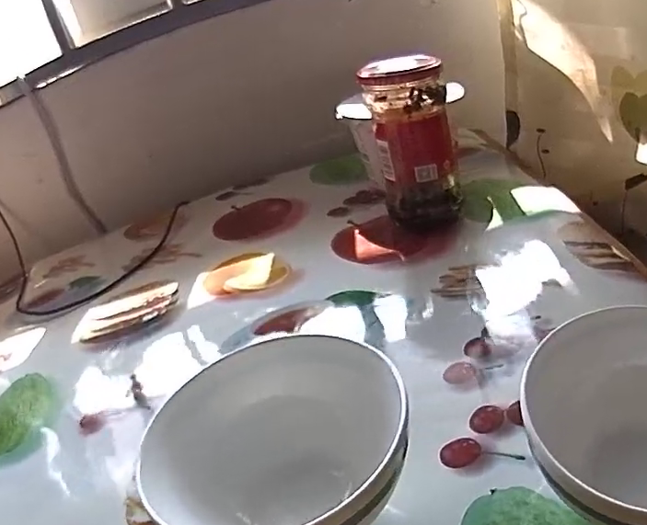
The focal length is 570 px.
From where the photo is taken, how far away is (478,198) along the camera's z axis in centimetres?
48.8

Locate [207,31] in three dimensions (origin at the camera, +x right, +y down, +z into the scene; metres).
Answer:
(-0.128, -0.271, 0.605)

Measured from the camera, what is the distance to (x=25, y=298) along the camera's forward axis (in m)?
0.567

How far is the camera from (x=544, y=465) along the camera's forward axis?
0.591 feet

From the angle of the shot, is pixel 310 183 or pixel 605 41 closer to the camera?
pixel 605 41

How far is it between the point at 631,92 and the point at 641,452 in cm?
37.7

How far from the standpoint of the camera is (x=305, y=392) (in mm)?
242

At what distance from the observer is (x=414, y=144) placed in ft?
1.376

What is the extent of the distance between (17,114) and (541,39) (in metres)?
0.591

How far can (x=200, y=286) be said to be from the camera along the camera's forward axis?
468 mm

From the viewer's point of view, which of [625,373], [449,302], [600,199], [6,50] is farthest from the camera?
[6,50]

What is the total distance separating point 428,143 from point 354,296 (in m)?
0.131

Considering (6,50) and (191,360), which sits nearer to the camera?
(191,360)

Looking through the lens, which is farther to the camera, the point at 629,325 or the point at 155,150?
the point at 155,150

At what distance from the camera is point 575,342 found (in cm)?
22.8

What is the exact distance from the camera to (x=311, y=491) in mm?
233

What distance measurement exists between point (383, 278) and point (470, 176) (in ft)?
0.597

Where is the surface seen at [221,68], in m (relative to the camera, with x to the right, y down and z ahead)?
(-0.115, -0.230, 0.625)

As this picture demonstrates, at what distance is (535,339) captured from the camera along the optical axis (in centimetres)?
31.5

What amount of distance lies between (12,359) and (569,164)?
0.573 meters

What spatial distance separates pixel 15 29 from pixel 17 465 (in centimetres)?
53.2

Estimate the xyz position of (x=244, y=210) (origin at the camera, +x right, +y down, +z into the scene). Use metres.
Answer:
(-0.082, -0.056, 0.588)

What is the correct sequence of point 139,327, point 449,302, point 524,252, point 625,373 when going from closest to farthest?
point 625,373 → point 449,302 → point 524,252 → point 139,327
